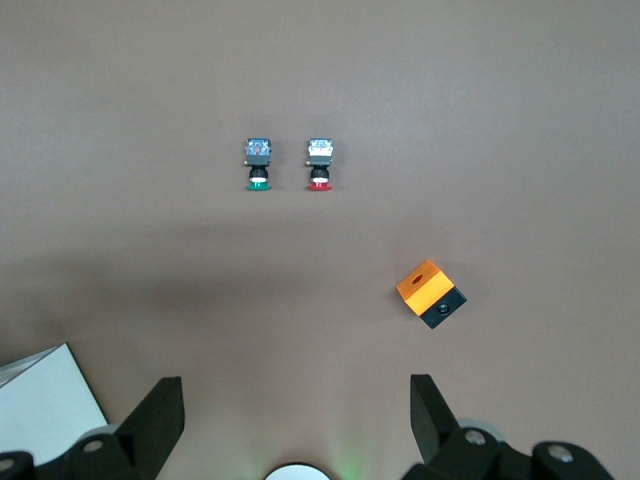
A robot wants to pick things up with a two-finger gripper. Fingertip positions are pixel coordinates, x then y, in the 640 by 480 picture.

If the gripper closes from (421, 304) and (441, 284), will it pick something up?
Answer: No

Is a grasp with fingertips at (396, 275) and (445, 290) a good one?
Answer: No

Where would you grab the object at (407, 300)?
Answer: [[409, 312], [453, 275]]

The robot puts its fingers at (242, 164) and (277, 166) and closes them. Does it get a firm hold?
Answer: Yes

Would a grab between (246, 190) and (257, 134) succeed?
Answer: Yes

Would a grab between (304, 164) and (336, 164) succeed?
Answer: Yes

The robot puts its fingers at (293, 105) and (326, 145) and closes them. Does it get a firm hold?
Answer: No

